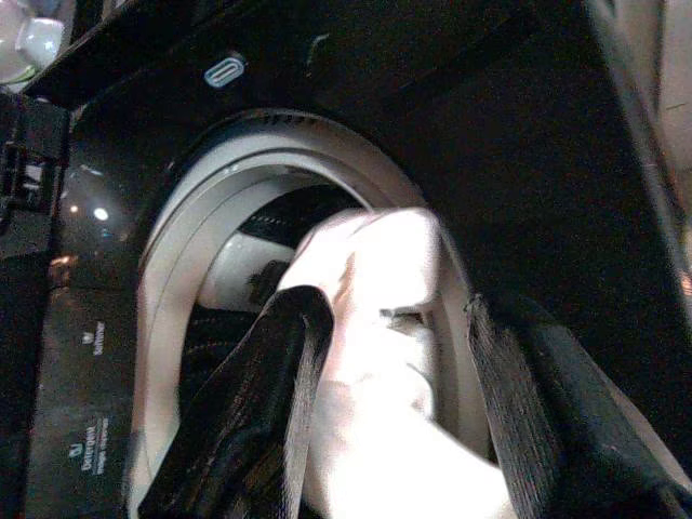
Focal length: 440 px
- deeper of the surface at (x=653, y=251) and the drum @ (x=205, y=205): drum @ (x=205, y=205)
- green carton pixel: No green carton visible.
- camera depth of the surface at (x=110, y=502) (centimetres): 41
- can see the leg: No.
